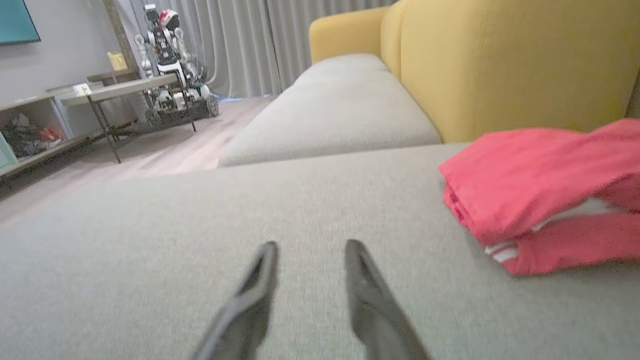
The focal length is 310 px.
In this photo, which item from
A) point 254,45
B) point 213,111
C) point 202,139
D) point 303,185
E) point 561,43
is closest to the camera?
point 303,185

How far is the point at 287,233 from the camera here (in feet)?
1.093

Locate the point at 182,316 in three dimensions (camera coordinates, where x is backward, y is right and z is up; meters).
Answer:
(-0.260, -0.118, -0.117)

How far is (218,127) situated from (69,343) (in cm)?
252.7

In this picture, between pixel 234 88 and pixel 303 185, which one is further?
pixel 234 88

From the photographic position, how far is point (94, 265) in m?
0.338

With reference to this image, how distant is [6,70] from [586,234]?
320.5cm

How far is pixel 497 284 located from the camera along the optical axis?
245mm

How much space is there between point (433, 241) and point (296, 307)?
0.139m

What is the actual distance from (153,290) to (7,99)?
284.3cm

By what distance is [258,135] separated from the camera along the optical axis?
0.821 meters

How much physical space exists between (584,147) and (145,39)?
3.154m

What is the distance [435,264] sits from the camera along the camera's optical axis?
0.270m

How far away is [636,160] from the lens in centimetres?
24.5

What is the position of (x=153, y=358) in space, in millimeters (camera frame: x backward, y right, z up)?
(-233, -131, -140)

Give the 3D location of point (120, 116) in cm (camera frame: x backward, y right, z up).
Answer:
(-307.4, -199.7, 64.0)

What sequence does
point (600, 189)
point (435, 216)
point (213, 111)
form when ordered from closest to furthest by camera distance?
point (600, 189)
point (435, 216)
point (213, 111)

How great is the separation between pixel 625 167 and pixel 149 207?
52.4 cm

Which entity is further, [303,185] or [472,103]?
[472,103]

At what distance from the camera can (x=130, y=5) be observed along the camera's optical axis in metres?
3.311

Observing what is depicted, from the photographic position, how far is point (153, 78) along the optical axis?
230.7cm

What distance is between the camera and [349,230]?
32.5cm

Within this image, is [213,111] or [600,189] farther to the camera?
[213,111]
